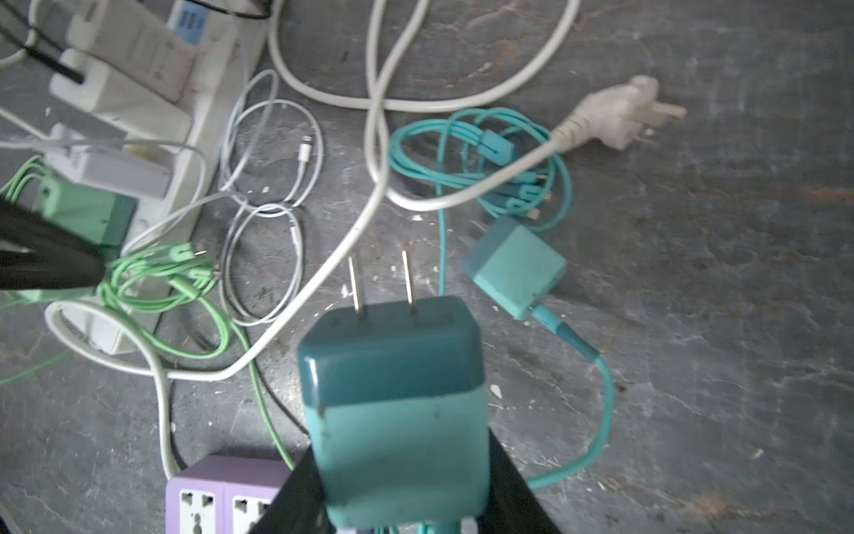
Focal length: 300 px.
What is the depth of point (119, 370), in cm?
29.2
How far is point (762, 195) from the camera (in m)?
0.165
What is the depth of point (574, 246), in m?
0.189
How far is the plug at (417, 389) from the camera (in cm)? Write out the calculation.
Physical size ≈ 3.9 cm
Edges: (303, 400), (485, 383)
Size in the image = √((485 - 303)² + (400 - 383)²) = 183 px
Distance from the camera = focal length · physical size / size in the image = 300 · 3.9 / 183 = 6.4 cm
